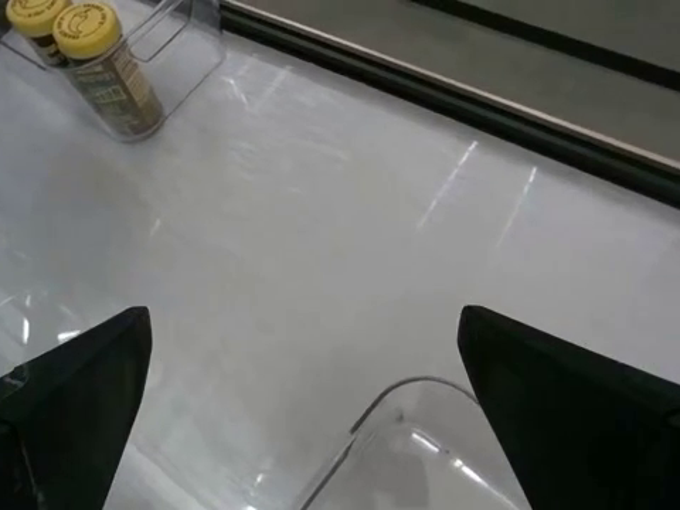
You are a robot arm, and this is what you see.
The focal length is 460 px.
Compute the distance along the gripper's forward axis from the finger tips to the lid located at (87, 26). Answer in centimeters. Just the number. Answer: 27.9
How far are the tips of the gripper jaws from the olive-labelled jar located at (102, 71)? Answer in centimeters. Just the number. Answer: 33.2
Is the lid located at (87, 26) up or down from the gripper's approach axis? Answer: up
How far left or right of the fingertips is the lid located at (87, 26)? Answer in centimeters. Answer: left by 14.9
